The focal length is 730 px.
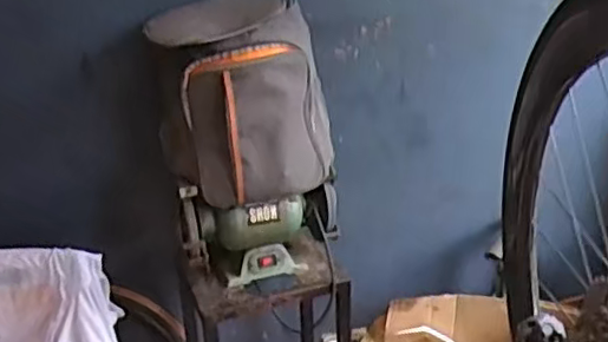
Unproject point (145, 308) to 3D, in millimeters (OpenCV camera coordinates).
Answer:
(-349, 303, 1599)

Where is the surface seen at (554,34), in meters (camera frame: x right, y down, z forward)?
(0.253, -0.138, 0.744)

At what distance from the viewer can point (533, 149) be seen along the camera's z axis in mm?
840

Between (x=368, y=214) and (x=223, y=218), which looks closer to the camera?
(x=223, y=218)

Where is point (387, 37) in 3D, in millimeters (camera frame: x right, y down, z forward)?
(175, -280, 1528)

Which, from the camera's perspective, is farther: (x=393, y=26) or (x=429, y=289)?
(x=429, y=289)

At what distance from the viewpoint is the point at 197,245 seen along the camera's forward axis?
129.7cm

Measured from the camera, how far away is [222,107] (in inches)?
49.34

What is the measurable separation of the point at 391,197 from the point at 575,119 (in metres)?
0.938

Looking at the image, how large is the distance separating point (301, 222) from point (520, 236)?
1.757 feet

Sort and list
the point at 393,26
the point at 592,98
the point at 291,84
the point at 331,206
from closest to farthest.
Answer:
the point at 592,98 → the point at 291,84 → the point at 331,206 → the point at 393,26

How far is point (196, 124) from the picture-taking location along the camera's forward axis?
4.118 feet

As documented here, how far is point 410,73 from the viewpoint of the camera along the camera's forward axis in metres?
1.577

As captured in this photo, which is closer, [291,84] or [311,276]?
[291,84]

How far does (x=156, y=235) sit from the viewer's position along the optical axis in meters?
1.628

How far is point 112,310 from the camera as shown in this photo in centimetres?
138.2

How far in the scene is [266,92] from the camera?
122.1 cm

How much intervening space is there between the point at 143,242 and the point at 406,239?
598 mm

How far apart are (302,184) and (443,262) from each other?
0.556m

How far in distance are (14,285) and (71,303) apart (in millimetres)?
111

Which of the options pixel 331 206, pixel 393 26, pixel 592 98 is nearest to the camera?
pixel 592 98

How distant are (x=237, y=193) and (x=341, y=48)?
16.39 inches

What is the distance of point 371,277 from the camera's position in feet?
5.540
